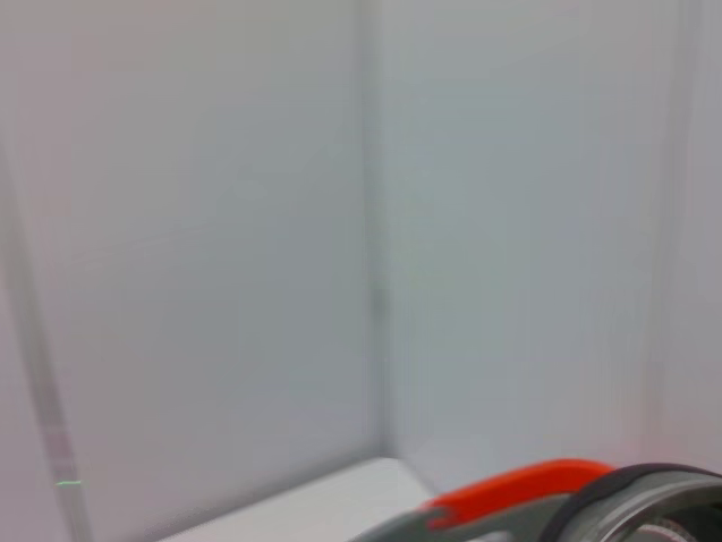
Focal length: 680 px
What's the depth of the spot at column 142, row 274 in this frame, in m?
About 0.711m.
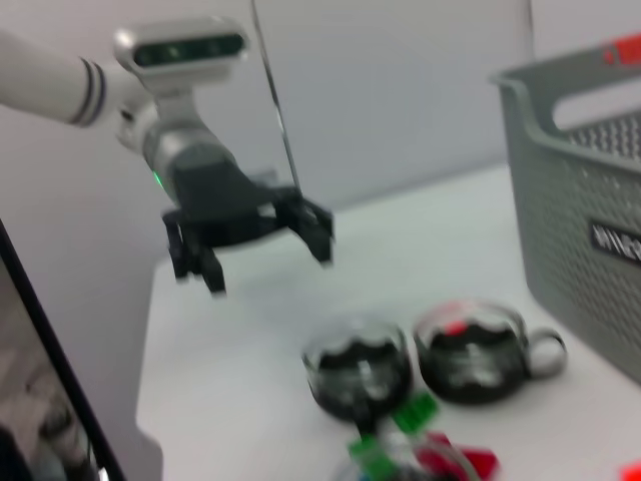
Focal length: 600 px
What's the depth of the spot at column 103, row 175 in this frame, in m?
About 0.832m.
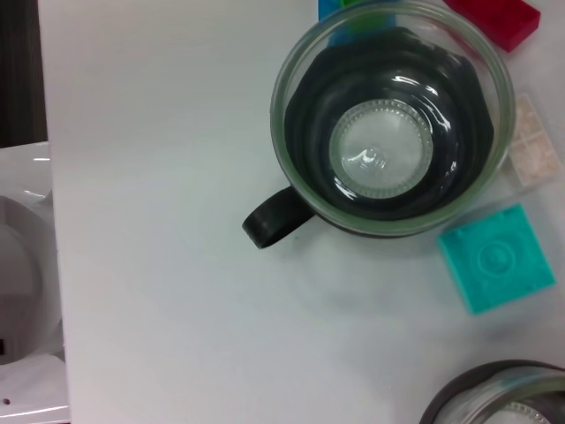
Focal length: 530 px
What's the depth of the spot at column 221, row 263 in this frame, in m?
About 0.223m.
